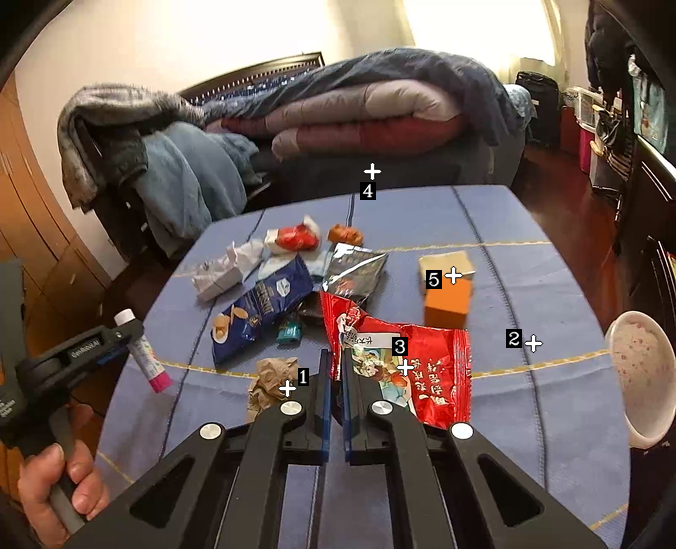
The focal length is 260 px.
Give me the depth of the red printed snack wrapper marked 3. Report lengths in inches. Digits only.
4.8
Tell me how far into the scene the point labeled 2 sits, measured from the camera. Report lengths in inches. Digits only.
6.7
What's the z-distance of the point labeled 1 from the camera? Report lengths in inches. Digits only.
7.2
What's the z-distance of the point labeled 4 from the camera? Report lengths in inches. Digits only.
21.2
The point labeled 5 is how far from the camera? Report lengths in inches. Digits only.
8.7
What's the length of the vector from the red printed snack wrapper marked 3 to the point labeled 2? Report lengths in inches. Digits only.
5.7
